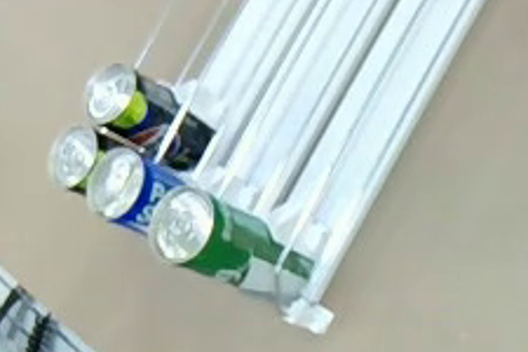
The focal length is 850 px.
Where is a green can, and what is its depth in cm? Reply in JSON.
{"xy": [205, 235], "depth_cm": 52.2}
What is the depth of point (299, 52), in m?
0.690
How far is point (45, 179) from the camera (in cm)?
80.8
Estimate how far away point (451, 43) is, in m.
0.630
